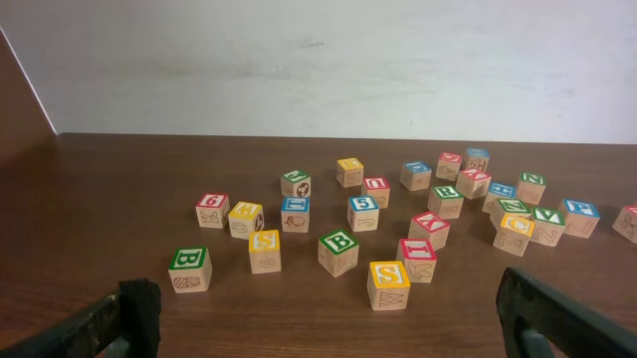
Query: Is the target, the yellow-faced cube near (246, 214), left or right of where the fingers are? Reply in plain English.
Result: Left for the yellow-faced cube near (246, 214).
Query: how far ahead along the gripper direction is the yellow-faced cube near (246, 214)
Reply in plain English.
Result: I'd say 9 inches.
